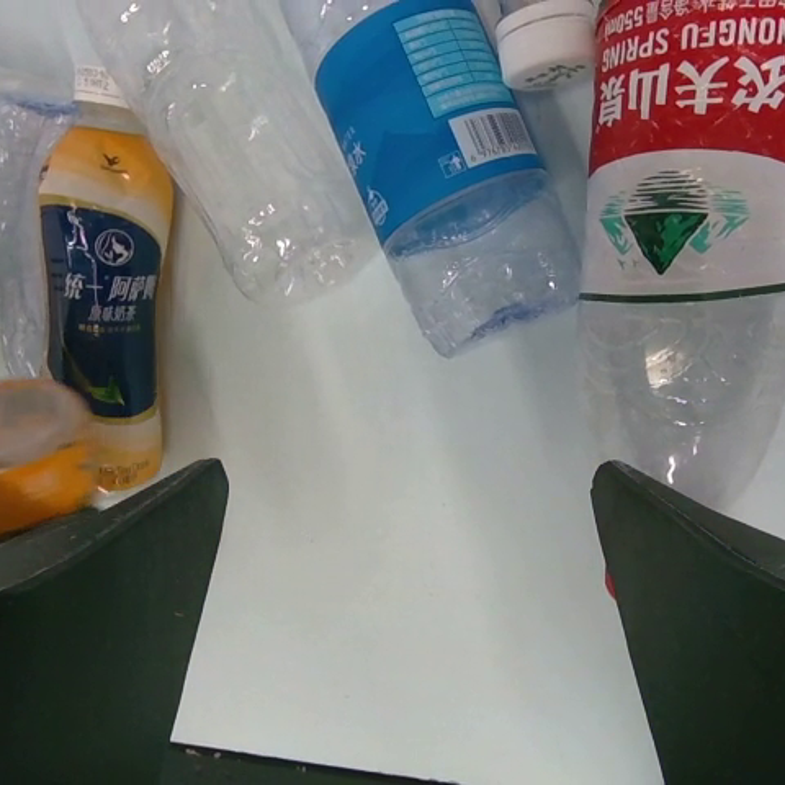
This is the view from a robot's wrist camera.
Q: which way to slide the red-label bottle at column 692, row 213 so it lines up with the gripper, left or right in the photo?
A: left
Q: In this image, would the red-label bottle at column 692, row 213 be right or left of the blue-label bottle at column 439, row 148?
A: right
